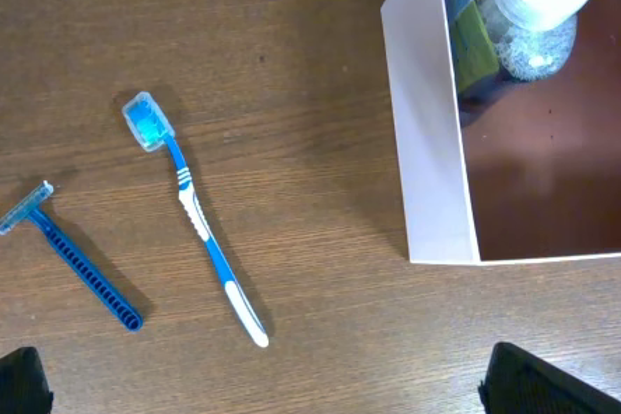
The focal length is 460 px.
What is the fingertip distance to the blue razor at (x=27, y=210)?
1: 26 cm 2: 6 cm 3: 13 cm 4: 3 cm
1
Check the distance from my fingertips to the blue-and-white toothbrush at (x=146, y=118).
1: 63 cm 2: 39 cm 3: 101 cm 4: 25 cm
4
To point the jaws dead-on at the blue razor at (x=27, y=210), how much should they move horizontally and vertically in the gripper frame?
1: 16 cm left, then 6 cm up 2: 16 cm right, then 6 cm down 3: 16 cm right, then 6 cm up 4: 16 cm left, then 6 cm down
4
